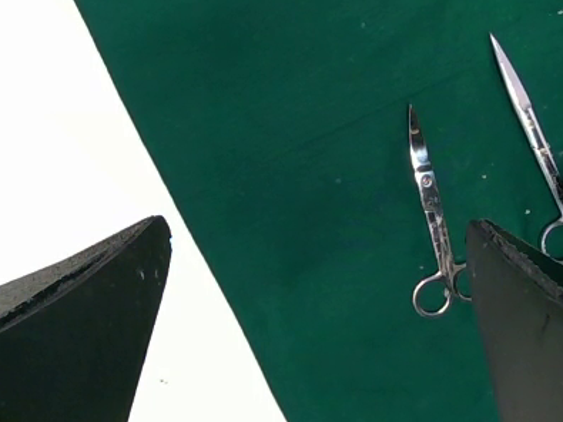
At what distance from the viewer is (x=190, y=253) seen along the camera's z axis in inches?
12.30

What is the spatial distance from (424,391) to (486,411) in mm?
50

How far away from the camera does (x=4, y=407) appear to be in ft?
0.272

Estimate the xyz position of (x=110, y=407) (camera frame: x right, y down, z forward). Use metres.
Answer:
(-0.034, 0.039, 0.119)

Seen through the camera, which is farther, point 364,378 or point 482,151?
point 364,378

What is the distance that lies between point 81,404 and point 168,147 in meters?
0.201

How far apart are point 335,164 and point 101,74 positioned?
0.128 metres

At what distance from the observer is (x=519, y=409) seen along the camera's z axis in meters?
0.106

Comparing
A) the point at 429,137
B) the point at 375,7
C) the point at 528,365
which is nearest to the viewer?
the point at 528,365

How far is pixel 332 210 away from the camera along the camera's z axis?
0.316 meters

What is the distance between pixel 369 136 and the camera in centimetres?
30.7

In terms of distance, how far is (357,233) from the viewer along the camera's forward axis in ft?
1.056

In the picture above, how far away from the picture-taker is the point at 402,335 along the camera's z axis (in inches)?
13.56

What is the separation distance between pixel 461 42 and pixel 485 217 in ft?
0.347

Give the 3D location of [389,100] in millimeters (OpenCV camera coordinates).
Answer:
(60, -61, 303)

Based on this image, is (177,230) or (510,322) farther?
(177,230)

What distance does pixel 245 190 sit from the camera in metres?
0.306

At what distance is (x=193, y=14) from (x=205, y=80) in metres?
0.033

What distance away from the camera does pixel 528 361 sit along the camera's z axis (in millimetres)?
100

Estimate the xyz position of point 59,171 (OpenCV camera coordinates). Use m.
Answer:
(-0.111, -0.020, 0.291)

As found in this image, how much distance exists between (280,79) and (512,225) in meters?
0.168

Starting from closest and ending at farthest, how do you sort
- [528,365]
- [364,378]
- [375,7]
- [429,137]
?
[528,365] → [375,7] → [429,137] → [364,378]

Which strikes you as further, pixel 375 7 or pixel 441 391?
pixel 441 391
